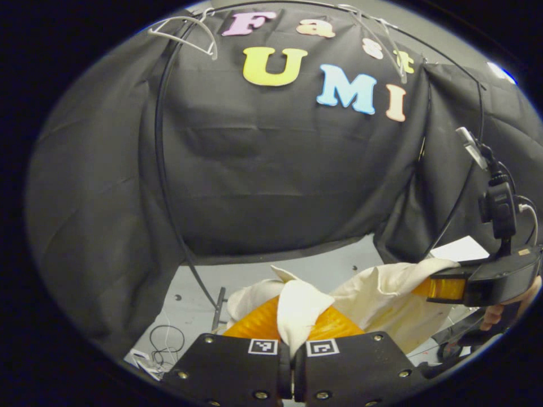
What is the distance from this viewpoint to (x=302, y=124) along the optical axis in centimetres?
81.7

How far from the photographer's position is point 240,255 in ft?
4.235

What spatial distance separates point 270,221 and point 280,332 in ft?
3.444

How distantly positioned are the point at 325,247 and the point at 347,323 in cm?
130.9

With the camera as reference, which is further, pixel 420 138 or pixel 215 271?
pixel 215 271

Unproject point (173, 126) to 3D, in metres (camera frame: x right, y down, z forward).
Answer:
(-0.502, -0.436, 0.739)

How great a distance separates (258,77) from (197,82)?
0.299 metres

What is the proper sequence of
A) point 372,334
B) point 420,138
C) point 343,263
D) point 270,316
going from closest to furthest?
point 372,334 < point 270,316 < point 420,138 < point 343,263

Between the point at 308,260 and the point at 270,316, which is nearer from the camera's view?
the point at 270,316

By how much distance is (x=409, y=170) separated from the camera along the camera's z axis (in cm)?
99.0

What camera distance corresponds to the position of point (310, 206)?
1100 mm

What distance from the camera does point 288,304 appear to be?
0.102 metres

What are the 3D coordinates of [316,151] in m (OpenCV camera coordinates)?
(0.234, -0.315, 0.905)

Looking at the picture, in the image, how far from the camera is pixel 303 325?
0.083 m

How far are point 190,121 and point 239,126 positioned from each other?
0.255 meters

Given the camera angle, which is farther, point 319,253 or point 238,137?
point 319,253

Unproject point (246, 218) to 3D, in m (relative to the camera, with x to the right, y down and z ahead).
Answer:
(-0.155, 0.103, 1.093)

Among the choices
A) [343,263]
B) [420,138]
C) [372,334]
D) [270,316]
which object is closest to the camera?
[372,334]

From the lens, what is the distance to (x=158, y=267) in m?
1.039

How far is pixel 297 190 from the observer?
1026 mm

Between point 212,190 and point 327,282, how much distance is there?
96.0 centimetres

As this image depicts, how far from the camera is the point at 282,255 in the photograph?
1279 mm

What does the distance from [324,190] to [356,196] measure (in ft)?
0.842
